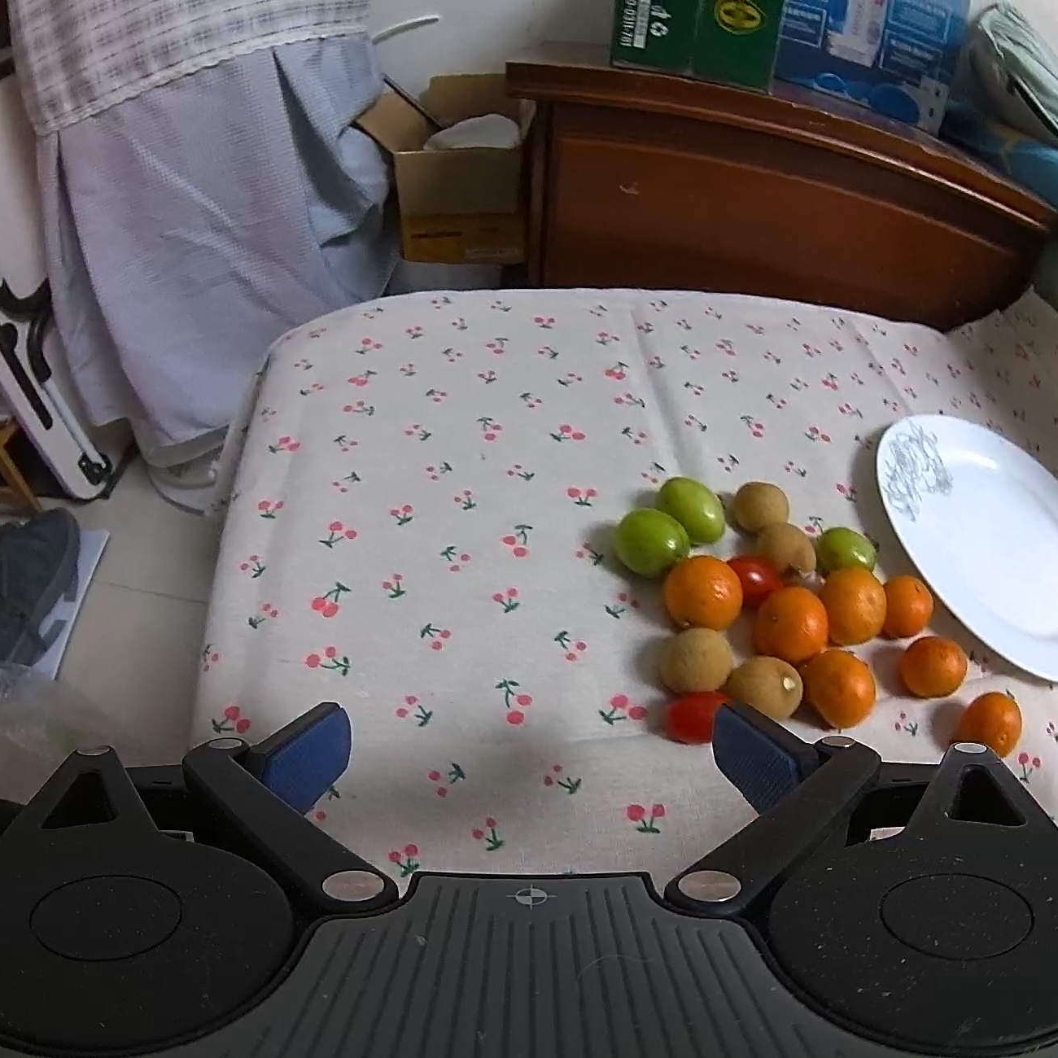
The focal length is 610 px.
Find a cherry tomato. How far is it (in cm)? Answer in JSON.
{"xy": [692, 714], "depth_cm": 21.0}
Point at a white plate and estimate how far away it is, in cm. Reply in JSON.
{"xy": [1003, 545], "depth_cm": 28.5}
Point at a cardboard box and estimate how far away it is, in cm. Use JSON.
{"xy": [461, 200], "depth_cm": 52.2}
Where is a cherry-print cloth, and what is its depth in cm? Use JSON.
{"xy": [443, 461], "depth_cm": 30.2}
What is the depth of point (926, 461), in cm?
31.8
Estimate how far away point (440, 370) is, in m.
0.346
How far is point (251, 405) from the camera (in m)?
0.365
